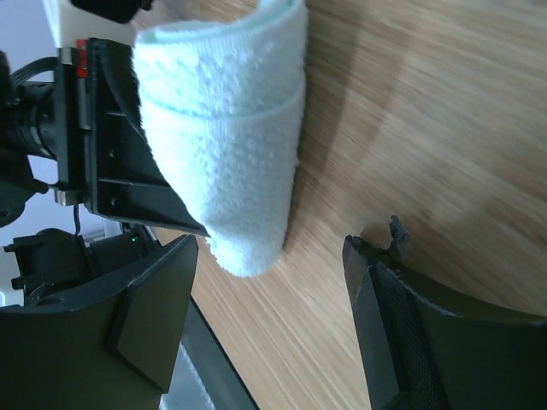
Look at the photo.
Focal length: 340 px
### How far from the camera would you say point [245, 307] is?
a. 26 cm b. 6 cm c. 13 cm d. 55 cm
a

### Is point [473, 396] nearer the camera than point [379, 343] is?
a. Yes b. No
a

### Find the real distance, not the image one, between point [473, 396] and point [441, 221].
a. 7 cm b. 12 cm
a

